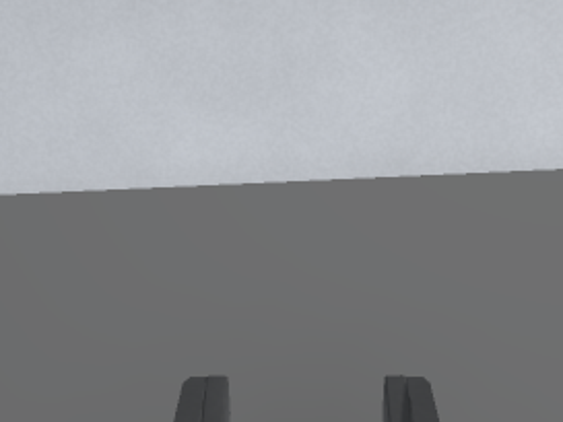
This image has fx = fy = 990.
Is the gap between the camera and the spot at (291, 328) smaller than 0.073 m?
no
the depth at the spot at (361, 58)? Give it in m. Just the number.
0.166
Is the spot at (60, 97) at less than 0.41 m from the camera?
yes
